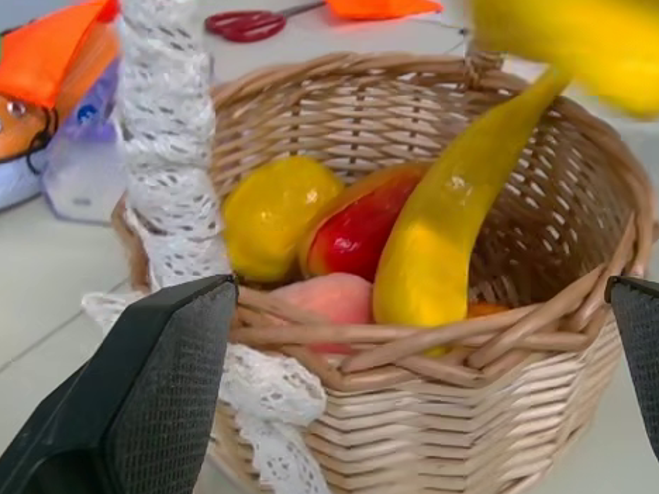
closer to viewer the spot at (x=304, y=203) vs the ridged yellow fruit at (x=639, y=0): ridged yellow fruit at (x=639, y=0)
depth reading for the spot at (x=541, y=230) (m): 0.25
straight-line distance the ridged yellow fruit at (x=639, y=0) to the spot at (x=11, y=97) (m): 0.36
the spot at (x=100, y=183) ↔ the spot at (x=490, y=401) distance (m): 0.28
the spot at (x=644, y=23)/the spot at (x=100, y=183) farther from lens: spot at (x=100, y=183)
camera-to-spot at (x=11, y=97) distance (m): 0.36
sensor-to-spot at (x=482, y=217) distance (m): 0.22
